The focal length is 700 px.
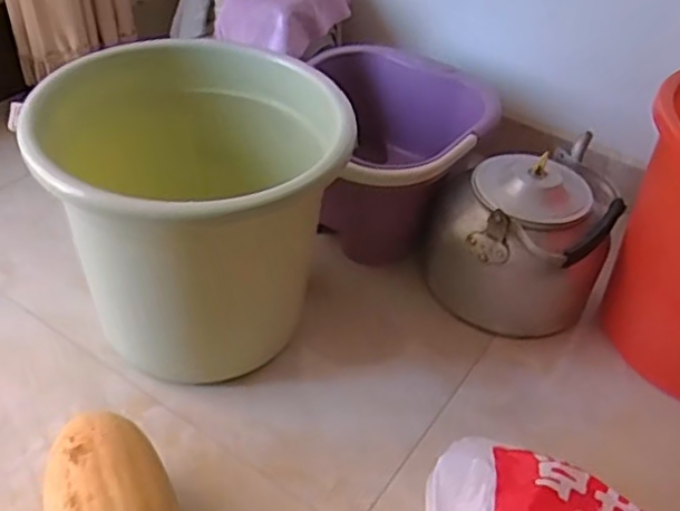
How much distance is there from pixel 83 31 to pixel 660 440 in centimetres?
111.8

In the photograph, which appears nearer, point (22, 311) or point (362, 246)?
point (22, 311)

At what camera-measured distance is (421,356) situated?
40.61 inches

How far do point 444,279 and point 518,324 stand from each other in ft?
0.40

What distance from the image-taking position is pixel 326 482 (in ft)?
2.60

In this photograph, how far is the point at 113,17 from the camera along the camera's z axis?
1277 mm

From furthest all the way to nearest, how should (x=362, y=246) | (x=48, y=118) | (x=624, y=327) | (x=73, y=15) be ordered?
1. (x=73, y=15)
2. (x=362, y=246)
3. (x=624, y=327)
4. (x=48, y=118)

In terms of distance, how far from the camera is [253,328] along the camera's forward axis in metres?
0.86

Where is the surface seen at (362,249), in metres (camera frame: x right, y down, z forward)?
(0.034, -0.009, 1.060)

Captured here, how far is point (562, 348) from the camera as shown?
98.5 cm

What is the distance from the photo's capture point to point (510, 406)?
917 millimetres

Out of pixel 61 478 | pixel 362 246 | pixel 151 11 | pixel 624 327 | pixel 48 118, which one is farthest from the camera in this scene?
pixel 151 11

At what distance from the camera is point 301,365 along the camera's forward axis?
104.8 cm

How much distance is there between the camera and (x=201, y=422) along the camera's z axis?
2.775 feet

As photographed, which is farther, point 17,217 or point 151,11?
point 151,11

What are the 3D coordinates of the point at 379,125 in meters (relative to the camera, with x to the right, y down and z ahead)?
(0.070, -0.231, 1.252)

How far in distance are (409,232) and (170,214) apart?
462mm

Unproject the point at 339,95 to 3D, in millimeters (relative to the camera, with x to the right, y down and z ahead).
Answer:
(-1, -184, 812)

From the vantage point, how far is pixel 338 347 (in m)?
1.05

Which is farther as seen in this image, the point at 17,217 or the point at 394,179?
the point at 17,217

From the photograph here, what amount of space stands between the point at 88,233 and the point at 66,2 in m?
0.61

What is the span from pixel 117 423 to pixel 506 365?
517 millimetres

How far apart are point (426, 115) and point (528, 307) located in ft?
1.27
